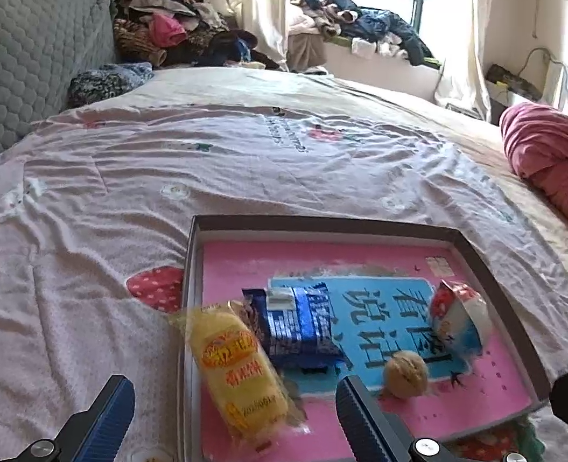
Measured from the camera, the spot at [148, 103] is 78.0 cm away.
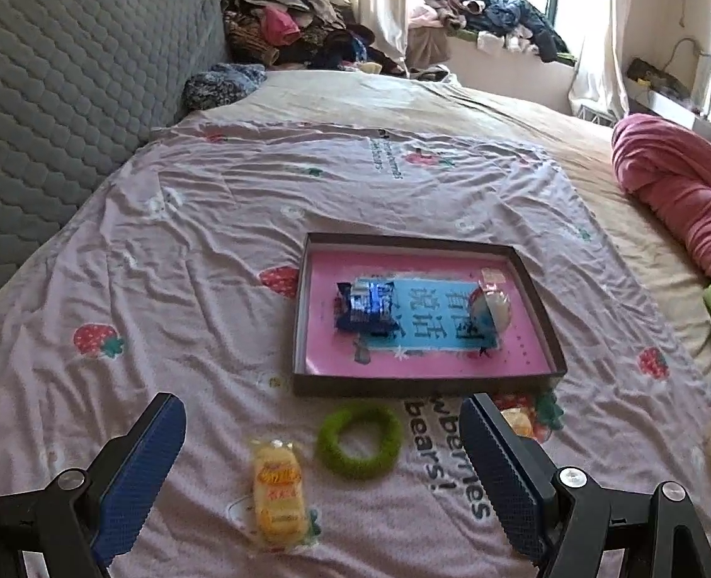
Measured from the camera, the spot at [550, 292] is 51.6 cm away.
